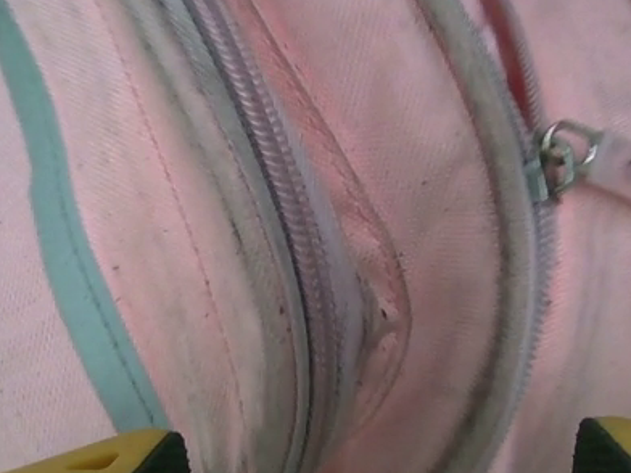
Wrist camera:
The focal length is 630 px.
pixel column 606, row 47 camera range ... 137 millimetres.
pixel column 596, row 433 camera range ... 83 millimetres.
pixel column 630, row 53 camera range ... 137 millimetres.
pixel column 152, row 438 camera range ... 88 millimetres.
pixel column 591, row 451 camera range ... 84 millimetres.
